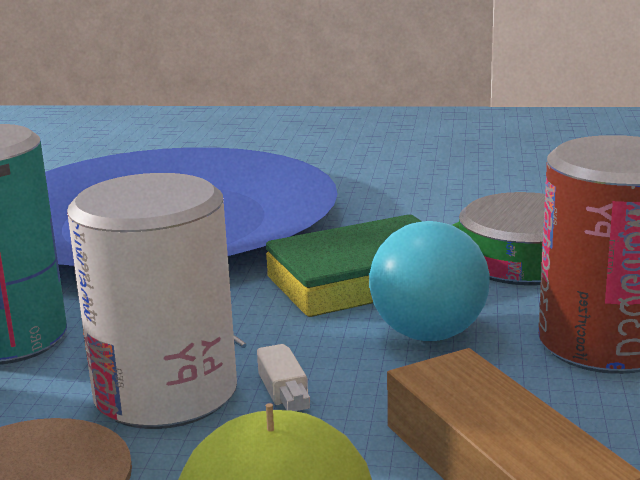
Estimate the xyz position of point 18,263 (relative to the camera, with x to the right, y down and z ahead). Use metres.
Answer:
(-0.162, 0.013, 0.545)

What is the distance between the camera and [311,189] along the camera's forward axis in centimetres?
77.3

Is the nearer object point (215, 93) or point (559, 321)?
point (559, 321)

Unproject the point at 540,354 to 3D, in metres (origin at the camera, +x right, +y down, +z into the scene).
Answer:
(0.120, 0.062, 0.554)

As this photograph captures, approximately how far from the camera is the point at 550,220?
52.6cm

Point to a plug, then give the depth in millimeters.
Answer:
[283, 377], 511 millimeters

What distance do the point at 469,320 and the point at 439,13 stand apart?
8.158ft

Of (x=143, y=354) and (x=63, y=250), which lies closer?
(x=143, y=354)

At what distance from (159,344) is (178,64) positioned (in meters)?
2.793

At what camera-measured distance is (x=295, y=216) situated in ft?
2.394

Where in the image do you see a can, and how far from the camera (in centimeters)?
(154,298), 46.7 centimeters

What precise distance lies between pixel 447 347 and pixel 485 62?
2.482 metres

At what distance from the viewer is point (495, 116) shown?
101.0 centimetres

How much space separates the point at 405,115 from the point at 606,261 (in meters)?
0.541

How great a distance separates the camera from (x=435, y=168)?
0.863 meters

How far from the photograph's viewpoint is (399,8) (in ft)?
9.670

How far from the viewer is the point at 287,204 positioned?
764 mm

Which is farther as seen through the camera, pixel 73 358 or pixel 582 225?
pixel 73 358

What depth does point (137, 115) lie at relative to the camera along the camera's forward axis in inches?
41.88
